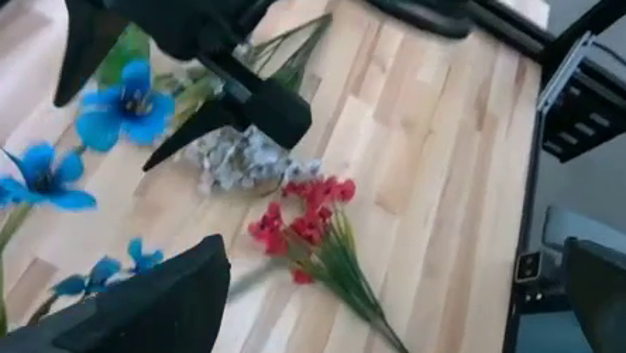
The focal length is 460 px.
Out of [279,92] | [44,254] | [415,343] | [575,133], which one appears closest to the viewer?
[279,92]

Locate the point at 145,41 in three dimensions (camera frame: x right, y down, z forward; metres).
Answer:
(-0.189, -0.154, 0.541)

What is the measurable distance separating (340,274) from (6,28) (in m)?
0.467

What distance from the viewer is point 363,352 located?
52.1 centimetres

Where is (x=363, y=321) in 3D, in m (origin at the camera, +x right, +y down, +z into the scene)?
(0.060, 0.171, 0.535)

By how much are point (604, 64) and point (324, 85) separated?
0.606m

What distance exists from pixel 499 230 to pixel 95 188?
52.6 centimetres

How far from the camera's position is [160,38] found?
222 mm

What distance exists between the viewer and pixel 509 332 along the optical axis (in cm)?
58.7

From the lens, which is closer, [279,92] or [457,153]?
[279,92]

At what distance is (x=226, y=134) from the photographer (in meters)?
0.534

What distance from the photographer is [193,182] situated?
0.539 metres

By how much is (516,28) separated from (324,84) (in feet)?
1.406

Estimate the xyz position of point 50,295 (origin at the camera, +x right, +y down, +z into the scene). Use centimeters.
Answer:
(-24.7, 11.3, 45.5)

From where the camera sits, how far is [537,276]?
575 millimetres

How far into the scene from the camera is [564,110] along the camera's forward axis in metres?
0.883

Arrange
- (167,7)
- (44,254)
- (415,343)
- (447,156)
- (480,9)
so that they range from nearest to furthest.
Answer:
(167,7)
(44,254)
(415,343)
(447,156)
(480,9)

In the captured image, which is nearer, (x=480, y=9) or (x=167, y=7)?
(x=167, y=7)

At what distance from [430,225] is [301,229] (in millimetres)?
196

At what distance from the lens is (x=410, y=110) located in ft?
2.236

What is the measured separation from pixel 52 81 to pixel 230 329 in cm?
33.8

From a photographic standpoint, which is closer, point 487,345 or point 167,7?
point 167,7

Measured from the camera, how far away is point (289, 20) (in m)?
0.674
